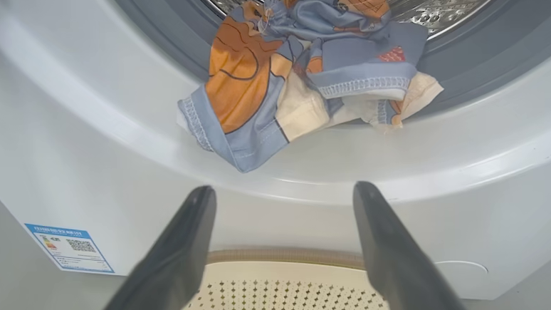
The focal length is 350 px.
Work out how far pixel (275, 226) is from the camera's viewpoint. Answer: 14.3 inches
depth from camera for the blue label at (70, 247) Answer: 17.9 inches
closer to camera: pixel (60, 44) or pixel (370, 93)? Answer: pixel (370, 93)
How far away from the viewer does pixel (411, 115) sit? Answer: 10.3 inches
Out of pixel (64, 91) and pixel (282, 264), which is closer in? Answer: pixel (64, 91)
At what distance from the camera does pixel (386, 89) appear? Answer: 8.1 inches
